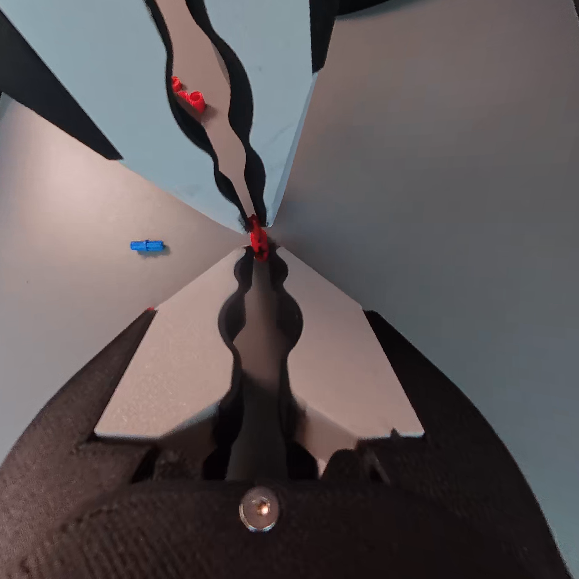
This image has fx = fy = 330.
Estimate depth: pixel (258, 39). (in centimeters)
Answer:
7.9
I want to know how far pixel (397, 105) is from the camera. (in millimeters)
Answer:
171
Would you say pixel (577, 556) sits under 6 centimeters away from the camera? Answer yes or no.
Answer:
no
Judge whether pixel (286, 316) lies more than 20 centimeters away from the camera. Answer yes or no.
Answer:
no
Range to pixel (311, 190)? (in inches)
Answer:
6.4
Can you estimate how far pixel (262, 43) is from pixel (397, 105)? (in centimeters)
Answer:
11.4
